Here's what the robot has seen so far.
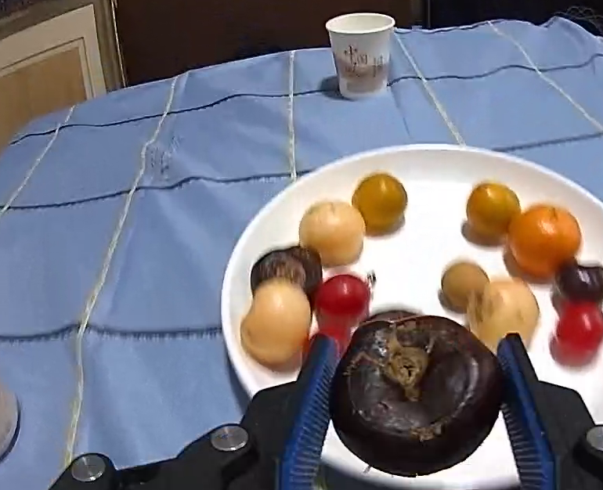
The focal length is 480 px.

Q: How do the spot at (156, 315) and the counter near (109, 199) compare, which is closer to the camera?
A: the spot at (156, 315)
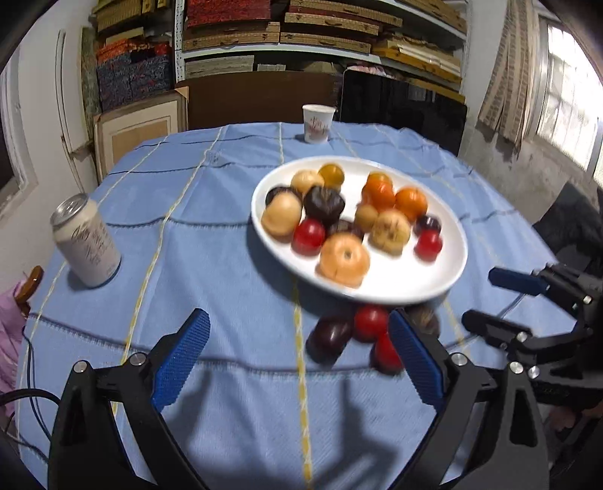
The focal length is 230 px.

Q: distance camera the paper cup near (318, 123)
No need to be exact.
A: 44cm
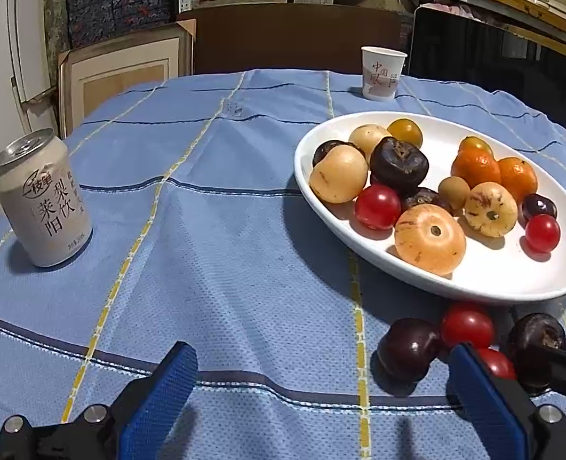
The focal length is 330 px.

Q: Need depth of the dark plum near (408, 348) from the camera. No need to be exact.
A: 14cm
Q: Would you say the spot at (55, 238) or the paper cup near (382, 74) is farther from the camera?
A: the paper cup near (382, 74)
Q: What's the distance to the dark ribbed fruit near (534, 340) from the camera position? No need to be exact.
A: 13cm
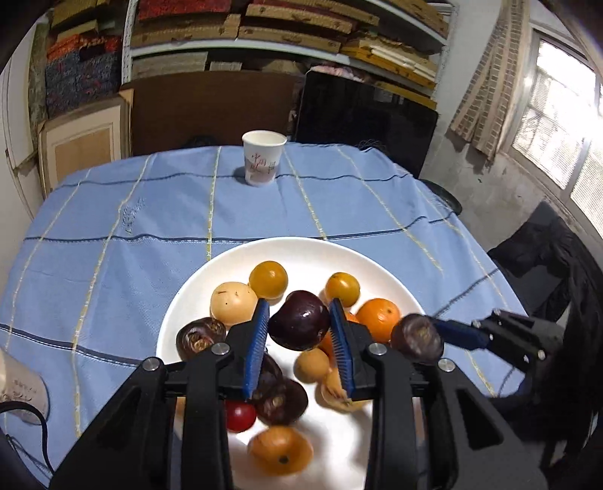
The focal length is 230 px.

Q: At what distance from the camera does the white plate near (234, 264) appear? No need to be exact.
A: 22cm
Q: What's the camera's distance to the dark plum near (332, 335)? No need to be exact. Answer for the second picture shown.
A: 16cm
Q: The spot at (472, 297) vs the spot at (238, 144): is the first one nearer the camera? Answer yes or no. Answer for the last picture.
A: yes
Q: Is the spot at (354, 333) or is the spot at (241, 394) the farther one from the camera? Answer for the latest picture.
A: the spot at (354, 333)
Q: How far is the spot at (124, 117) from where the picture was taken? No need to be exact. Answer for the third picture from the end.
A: 88cm
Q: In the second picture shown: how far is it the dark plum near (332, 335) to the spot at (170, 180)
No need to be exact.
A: 35cm
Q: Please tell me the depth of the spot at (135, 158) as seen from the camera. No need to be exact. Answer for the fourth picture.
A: 39cm
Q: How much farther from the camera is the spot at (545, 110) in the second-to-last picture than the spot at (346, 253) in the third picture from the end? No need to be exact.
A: 95cm
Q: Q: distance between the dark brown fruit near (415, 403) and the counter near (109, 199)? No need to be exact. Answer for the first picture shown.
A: 40cm
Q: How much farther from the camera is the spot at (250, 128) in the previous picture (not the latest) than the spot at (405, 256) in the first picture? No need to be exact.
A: 6cm
